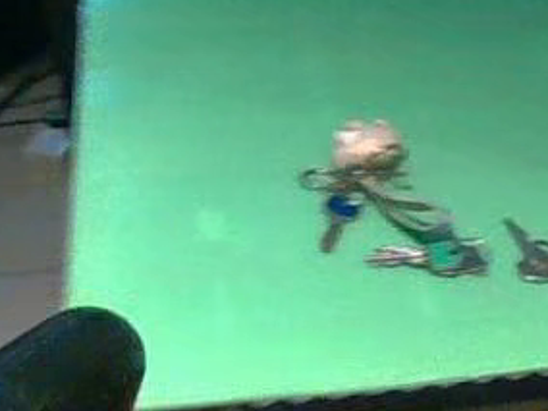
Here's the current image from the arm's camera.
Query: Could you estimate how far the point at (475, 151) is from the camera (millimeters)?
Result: 471 millimeters
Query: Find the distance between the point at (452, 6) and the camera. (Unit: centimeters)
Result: 62.9 centimeters
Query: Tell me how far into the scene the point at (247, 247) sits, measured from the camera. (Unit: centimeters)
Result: 40.1 centimeters
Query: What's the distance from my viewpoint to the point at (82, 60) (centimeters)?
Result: 54.1 centimeters
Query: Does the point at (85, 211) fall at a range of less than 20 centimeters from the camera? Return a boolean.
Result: False
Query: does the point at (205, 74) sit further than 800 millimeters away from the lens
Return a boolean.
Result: False
